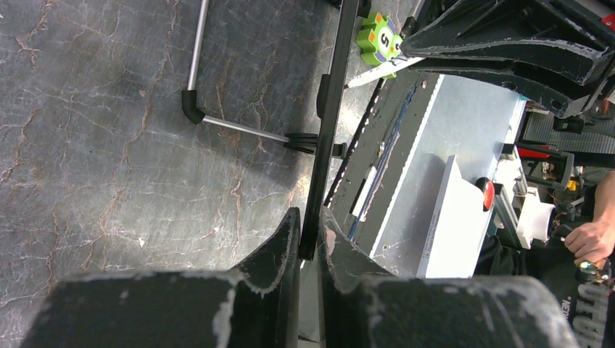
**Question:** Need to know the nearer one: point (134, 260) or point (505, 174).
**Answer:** Point (134, 260) is nearer the lens.

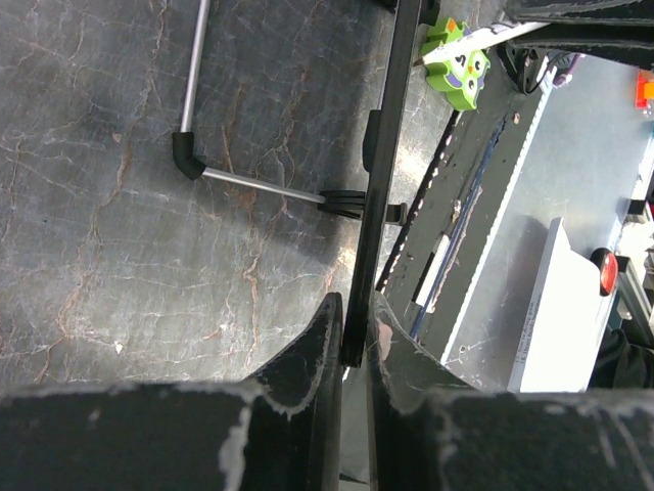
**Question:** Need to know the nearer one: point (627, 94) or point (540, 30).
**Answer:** Point (540, 30) is nearer the lens.

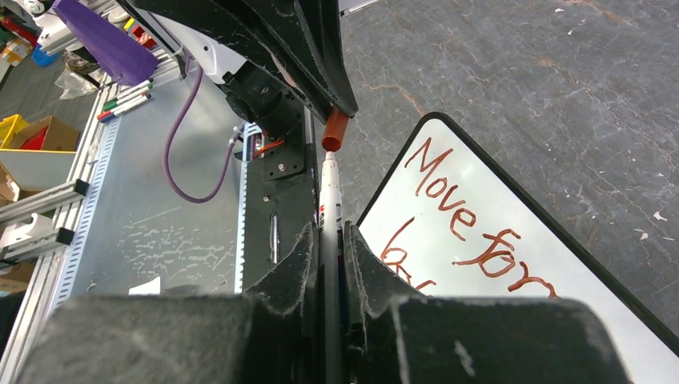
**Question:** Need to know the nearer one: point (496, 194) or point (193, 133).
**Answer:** Point (496, 194) is nearer the lens.

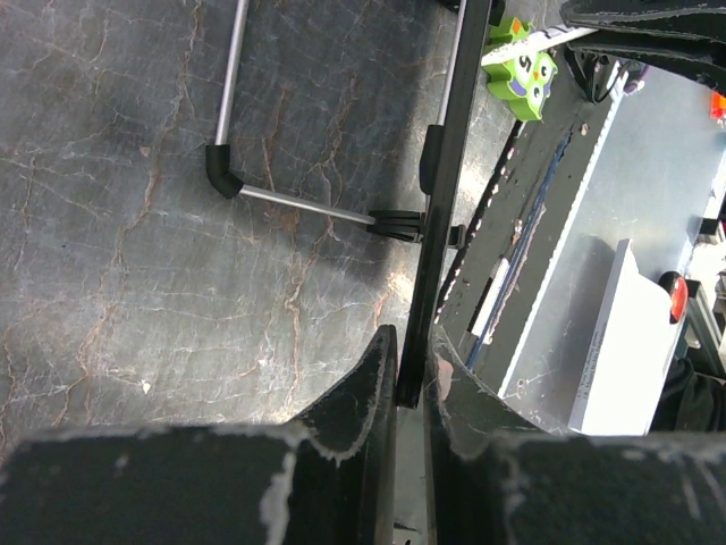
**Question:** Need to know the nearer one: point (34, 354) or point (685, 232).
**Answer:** Point (34, 354) is nearer the lens.

